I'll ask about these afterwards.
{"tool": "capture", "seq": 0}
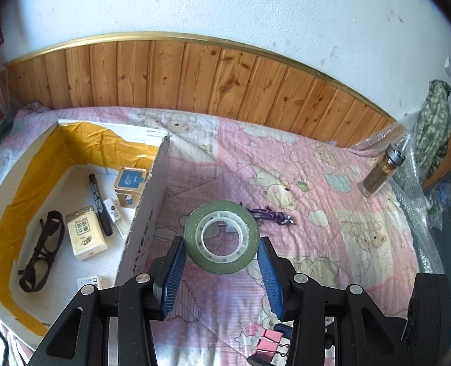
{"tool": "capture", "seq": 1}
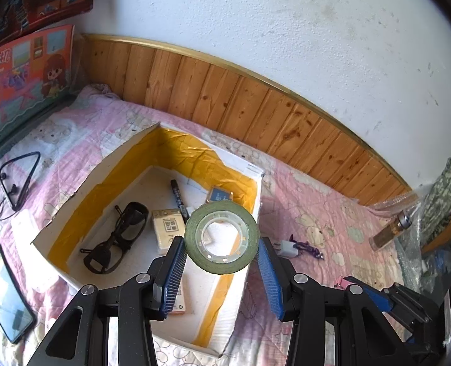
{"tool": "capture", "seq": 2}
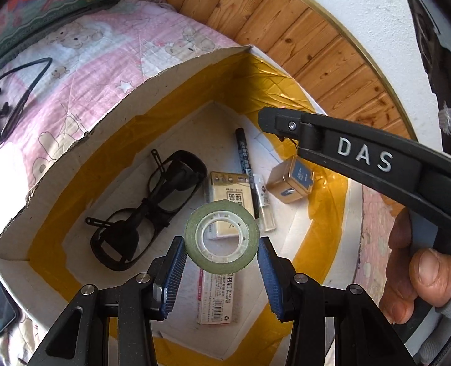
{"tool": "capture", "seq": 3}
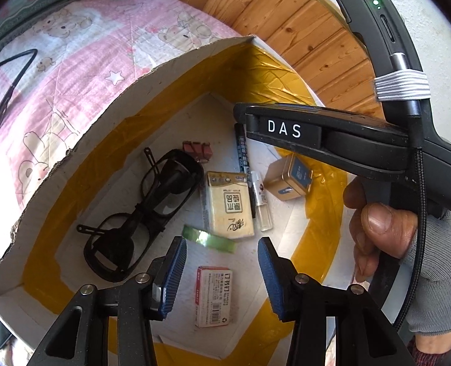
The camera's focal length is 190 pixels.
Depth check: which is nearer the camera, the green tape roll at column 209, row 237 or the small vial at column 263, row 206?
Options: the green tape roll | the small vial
the green tape roll
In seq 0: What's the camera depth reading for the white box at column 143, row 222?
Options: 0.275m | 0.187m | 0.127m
0.187m
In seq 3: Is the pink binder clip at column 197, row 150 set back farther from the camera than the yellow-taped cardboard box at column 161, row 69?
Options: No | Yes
Yes
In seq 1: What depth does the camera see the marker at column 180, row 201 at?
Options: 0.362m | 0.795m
0.362m
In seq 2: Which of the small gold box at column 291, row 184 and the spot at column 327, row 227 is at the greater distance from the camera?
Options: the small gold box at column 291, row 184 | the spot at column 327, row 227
the small gold box at column 291, row 184
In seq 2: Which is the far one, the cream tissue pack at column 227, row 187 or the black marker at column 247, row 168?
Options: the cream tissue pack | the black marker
the black marker
